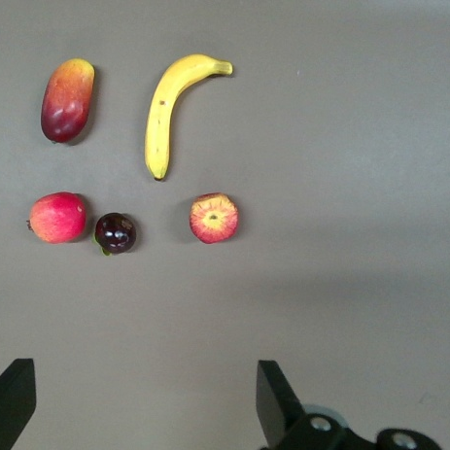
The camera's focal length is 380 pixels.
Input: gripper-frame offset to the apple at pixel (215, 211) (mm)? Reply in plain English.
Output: 72 millimetres to the right, 67 millimetres up and 352 millimetres forward to reach the apple at pixel (215, 211).
